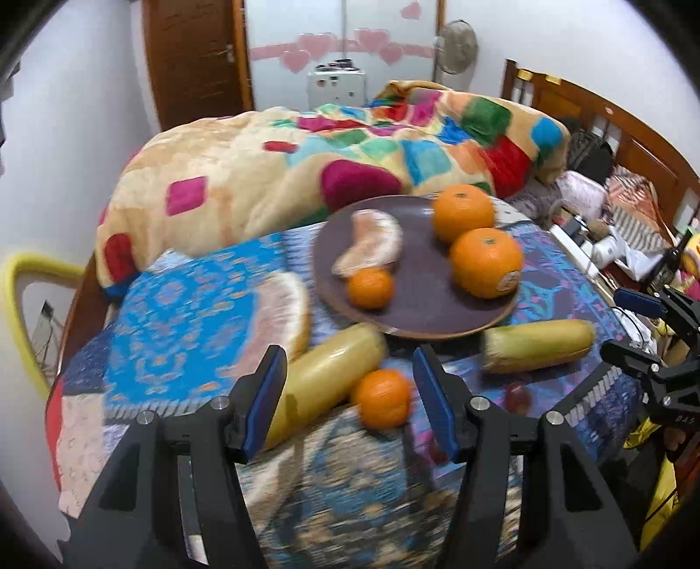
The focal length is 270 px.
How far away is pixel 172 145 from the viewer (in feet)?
1.58

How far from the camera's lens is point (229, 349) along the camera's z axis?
0.626ft

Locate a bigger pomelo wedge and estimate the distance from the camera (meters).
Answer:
(280, 315), 0.189 meters

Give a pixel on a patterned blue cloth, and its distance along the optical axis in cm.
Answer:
(184,315), 21.2 cm

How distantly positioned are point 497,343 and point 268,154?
514 millimetres

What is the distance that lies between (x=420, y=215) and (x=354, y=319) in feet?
0.54

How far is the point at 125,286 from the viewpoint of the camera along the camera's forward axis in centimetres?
43.3

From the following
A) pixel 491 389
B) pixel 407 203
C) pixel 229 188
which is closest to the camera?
pixel 491 389

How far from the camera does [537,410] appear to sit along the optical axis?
5.55 inches

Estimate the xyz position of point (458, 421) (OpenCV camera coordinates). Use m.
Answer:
(0.032, 0.041, 0.067)

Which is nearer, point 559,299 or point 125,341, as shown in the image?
point 125,341

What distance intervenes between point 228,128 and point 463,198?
762 millimetres

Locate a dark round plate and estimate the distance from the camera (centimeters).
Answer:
(420,302), 21.0 centimeters

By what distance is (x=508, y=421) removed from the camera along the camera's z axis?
61mm

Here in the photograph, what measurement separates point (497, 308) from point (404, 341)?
0.08 metres

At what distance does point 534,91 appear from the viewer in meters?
0.93

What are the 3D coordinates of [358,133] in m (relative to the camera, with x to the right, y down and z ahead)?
(0.020, -0.375, 0.606)

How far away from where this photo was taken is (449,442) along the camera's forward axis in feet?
0.21

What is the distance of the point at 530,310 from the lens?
0.668 feet

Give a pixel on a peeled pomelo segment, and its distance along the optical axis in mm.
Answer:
(372, 249), 227 mm

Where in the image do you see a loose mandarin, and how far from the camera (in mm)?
[382, 403], 132 mm

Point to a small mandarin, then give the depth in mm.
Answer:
(370, 287), 186 mm

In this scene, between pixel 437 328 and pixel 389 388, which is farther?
pixel 437 328
